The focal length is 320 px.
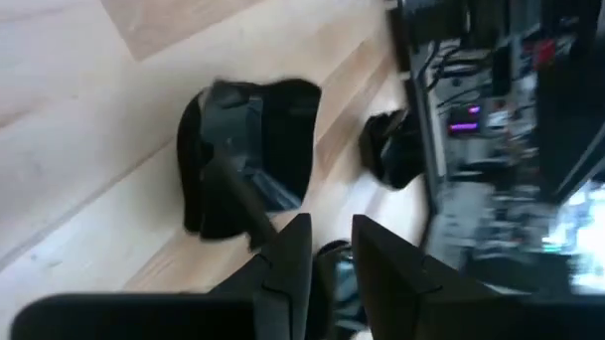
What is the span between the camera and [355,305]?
1.012 ft

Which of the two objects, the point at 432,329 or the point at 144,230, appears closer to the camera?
the point at 432,329

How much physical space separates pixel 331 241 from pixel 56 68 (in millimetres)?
267

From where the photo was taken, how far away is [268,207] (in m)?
0.216

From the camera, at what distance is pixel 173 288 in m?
0.186

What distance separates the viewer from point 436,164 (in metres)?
0.643

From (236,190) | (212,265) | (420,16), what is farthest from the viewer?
(420,16)

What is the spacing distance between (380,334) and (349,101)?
30.8 centimetres

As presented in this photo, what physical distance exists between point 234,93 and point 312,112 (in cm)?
5.2

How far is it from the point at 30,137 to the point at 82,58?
0.042 meters

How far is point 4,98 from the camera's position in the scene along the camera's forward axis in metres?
0.124

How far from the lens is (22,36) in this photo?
0.128 meters

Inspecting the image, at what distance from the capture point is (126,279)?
164 millimetres

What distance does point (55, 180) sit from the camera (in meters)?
0.138

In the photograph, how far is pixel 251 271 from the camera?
2.61 inches

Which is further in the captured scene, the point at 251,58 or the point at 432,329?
the point at 251,58

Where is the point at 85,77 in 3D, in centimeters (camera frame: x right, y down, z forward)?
(-9.9, -4.3, 14.7)

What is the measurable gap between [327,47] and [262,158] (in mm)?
162

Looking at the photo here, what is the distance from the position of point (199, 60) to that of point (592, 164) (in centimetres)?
33.0

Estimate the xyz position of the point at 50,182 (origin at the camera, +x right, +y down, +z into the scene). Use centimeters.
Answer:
(-10.8, 0.5, 13.7)

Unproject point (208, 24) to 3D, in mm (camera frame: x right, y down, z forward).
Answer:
(-59, -92, 203)

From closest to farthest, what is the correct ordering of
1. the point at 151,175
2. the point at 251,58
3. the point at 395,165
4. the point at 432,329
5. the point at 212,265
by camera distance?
the point at 432,329
the point at 151,175
the point at 212,265
the point at 251,58
the point at 395,165

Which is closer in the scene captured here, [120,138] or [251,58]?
[120,138]
